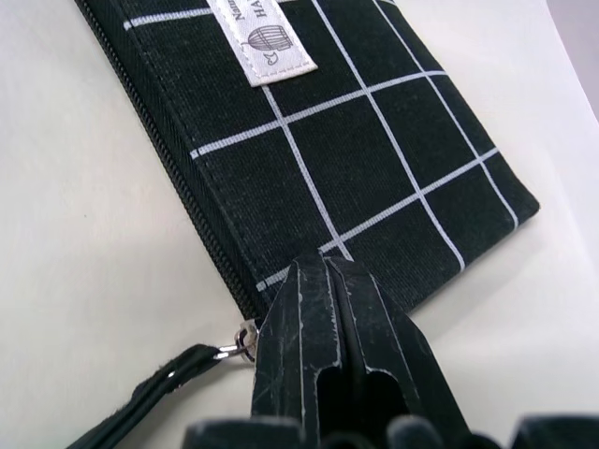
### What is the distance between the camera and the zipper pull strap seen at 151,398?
9.2 cm

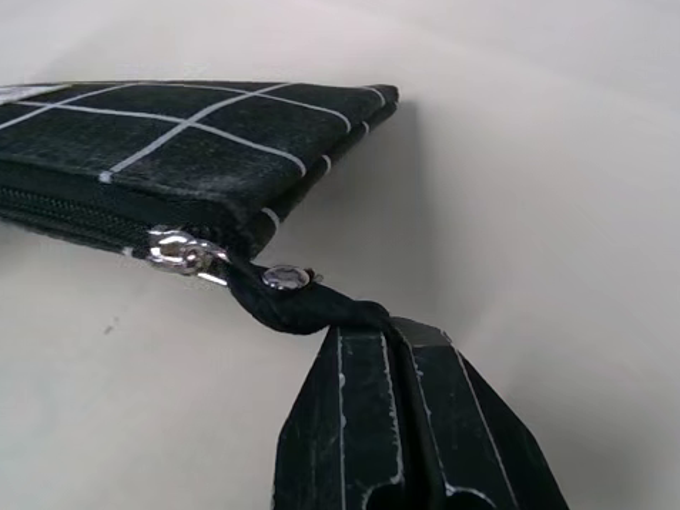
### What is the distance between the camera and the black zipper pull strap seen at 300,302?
8.9 cm

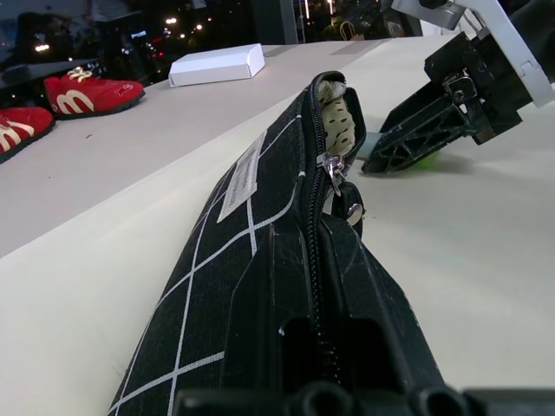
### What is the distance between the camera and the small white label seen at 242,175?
17.2 cm

